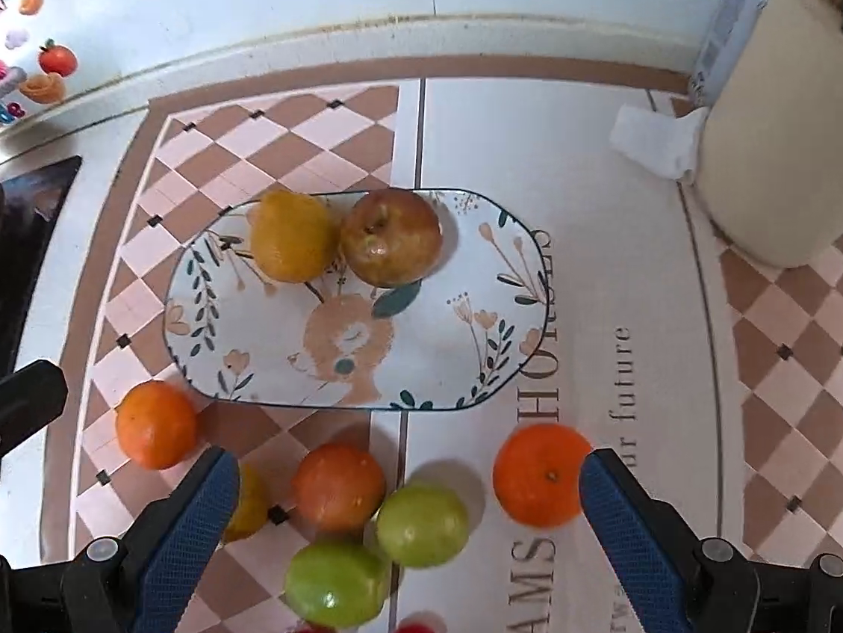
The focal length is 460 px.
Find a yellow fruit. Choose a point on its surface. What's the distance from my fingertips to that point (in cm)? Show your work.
Where the fingertips would meet: pixel (411, 453), depth ≈ 12.9 cm
Yellow fruit: pixel (296, 235), depth ≈ 28.2 cm
Ahead = object depth - fingertip depth = 28.2 - 12.9 = 15.3 cm
Right of the fingertips ≈ -7.1 cm
Down from the fingertips ≈ -9.4 cm
Total distance = sqrt(ahead^2 + right^2 + down^2) = sqrt(15.3^2 + (-7.1)^2 + (-9.4)^2) = 19.3 cm
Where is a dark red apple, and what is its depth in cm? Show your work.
Position in the image: (392, 238)
Opposite edges: (340, 238), (442, 238)
Size in the image = 442 - 340 = 102 px
Actual size ≈ 6.3 cm
Distance from the camera = focal length * actual size / size in the image = 460 * 6.3 / 102 = 28.4 cm
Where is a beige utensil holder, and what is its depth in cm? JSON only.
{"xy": [765, 167], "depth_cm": 23.6}
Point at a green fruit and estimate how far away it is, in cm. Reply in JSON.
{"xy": [420, 522], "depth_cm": 23.0}
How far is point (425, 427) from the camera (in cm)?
29.6
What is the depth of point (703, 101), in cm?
33.7
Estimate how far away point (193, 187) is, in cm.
39.0
